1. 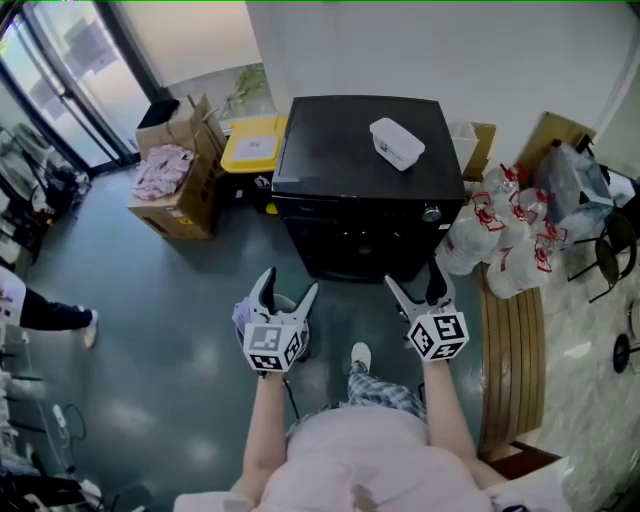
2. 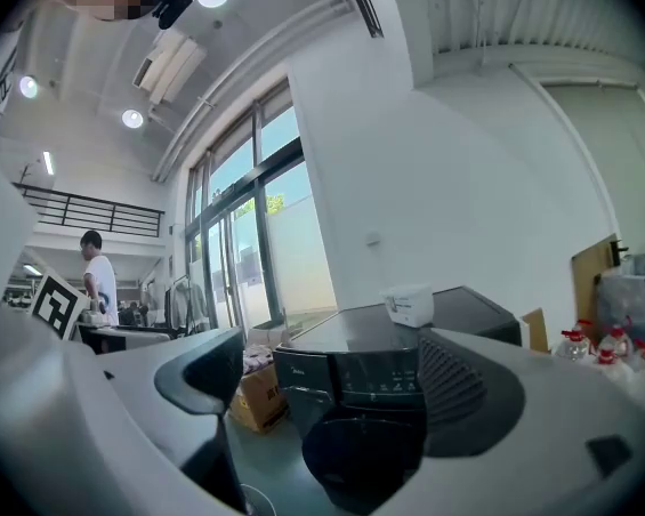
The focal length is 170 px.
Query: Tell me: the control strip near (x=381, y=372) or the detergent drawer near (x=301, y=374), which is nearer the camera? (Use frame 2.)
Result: control strip
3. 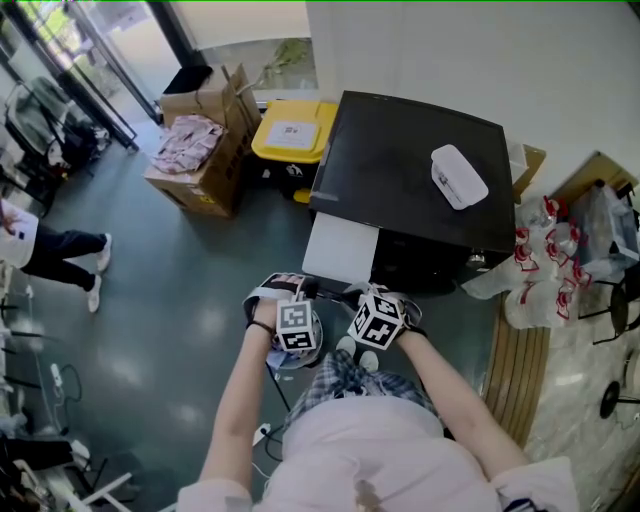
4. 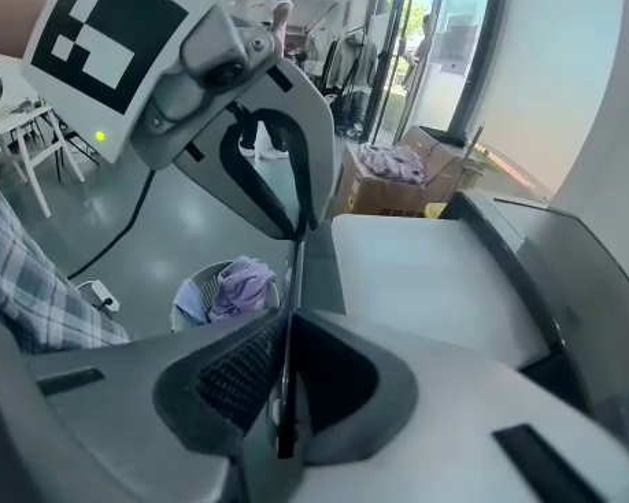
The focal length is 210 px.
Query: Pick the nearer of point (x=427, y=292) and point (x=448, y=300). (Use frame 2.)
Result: point (x=427, y=292)
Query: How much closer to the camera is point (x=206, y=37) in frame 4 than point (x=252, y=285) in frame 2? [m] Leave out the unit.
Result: 2.283
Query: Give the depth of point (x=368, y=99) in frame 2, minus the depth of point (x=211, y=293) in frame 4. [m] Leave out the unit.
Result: 0.411
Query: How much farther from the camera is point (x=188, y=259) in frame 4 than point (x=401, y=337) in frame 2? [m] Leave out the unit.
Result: 0.758
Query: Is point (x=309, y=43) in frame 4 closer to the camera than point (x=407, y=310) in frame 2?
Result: No
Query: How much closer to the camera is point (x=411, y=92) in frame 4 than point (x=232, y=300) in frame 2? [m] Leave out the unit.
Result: 0.814
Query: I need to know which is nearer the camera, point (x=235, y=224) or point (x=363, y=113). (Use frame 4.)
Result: point (x=235, y=224)
